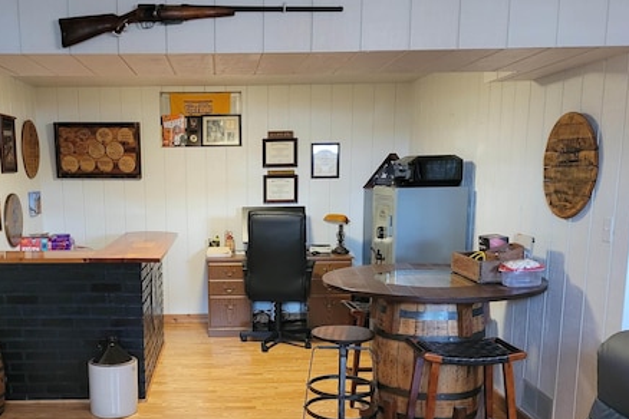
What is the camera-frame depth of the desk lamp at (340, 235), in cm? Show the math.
Edge pixels: (336, 213), (336, 254)
Actual size across the view ≈ 38.8 cm
Size in the image = 254 - 213 = 41 px
Focal length ≈ 660 px
Depth = focal length × actual size / size in the image = 660 × 38.8 / 41 = 624.6 cm
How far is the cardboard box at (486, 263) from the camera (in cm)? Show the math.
Edge pixels: (450, 267), (524, 256)
Actual size across the view ≈ 39.3 cm
Size in the image = √((524 - 450)² + (267 - 256)²) = 75 px
Depth = focal length × actual size / size in the image = 660 × 39.3 / 75 = 345.8 cm
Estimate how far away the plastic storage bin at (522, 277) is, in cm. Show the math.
Edge pixels: (500, 279), (543, 278)
Actual size across the view ≈ 22.1 cm
Size in the image = √((543 - 500)² + (279 - 278)²) = 43 px
Depth = focal length × actual size / size in the image = 660 × 22.1 / 43 = 339.2 cm
